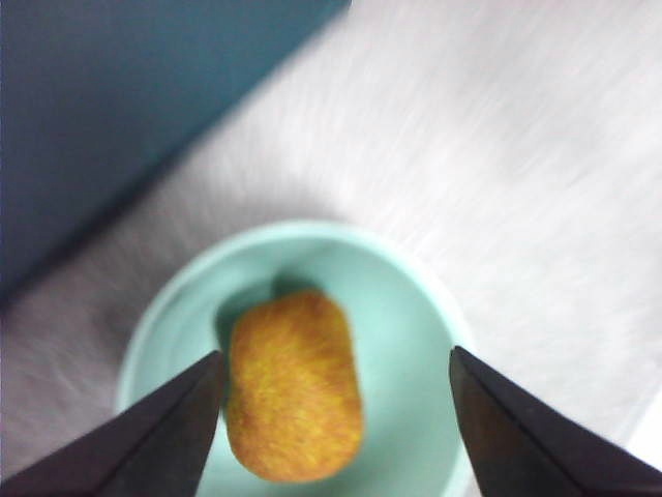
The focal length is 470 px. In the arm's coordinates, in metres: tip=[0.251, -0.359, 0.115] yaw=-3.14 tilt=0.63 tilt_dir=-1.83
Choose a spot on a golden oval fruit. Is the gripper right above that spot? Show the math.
Golden oval fruit: at (295, 383)
Where the gripper would land: (318, 364)
Offset right in the image ≈ -0.008 m
Offset up in the image ≈ -0.007 m
Image right, in the arm's axes = (cos(yaw), sin(yaw)) = (cos(-3.14), sin(-3.14)) = (-1.000, -0.002)
Image up, in the arm's axes = (-sin(yaw), cos(yaw)) = (0.002, -1.000)
Move = offset right * image right + offset up * image up = -0.008 * (-1.000, -0.002) + (-0.007) * (0.002, -1.000) = (0.008, 0.007) m
Goal = tip + move = (0.251, -0.359) + (0.008, 0.007) = (0.259, -0.352) m
Distance to move = sqrt(0.008^2 + 0.007^2) = 0.011 m
Lined up (within 0.02 m)? 0.011 < 0.02, so yes
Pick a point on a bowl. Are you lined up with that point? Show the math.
Bowl: at (410, 311)
Where the gripper would land: (318, 364)
Offset right in the image ≈ 0.038 m
Offset up in the image ≈ 0.020 m
Image right, in the arm's axes = (cos(yaw), sin(yaw)) = (cos(-3.14), sin(-3.14)) = (-1.000, -0.002)
Image up, in the arm's axes = (-sin(yaw), cos(yaw)) = (0.002, -1.000)
Move = offset right * image right + offset up * image up = 0.038 * (-1.000, -0.002) + 0.020 * (0.002, -1.000) = (-0.038, -0.020) m
Goal = tip + move = (0.251, -0.359) + (-0.038, -0.020) = (0.213, -0.379) m
Distance to move = sqrt((-0.038)^2 + (-0.020)^2) = 0.043 m
Lined up (within 0.02 m)? 0.043 >= 0.02, so no
